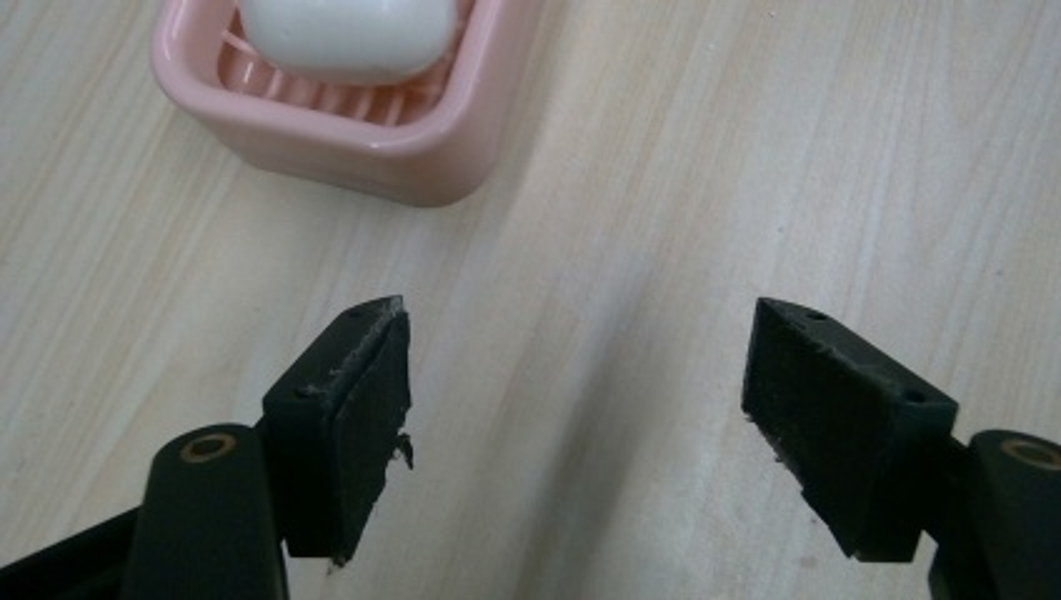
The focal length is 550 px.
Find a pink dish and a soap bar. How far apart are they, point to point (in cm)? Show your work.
Pink dish: pixel (399, 143), depth ≈ 12.6 cm
Soap bar: pixel (351, 43), depth ≈ 12.1 cm
Offset in the image plane ≈ 2.3 cm
Depth offset = 12.6 − 12.1 = 0.5 cm
Total distance = √(offset in the image plane² + depth offset²) = √(2.3² + 0.5²) = 2.4 cm
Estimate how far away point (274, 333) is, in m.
0.154
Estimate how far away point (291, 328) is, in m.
0.154
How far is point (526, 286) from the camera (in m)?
0.152
